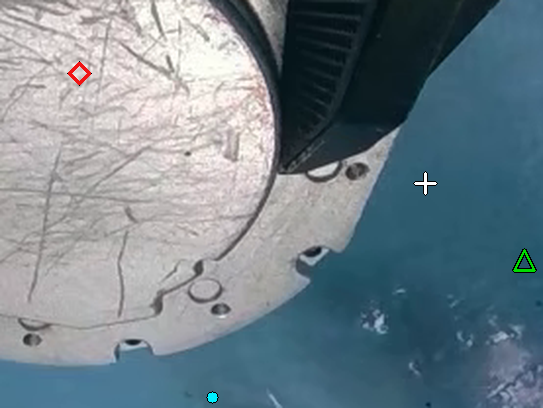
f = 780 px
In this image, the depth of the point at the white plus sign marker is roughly 17 centimetres.
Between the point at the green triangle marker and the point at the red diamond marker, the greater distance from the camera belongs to the point at the green triangle marker.
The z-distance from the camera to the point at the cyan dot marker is 20 centimetres.
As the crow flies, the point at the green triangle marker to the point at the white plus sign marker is 3 centimetres.
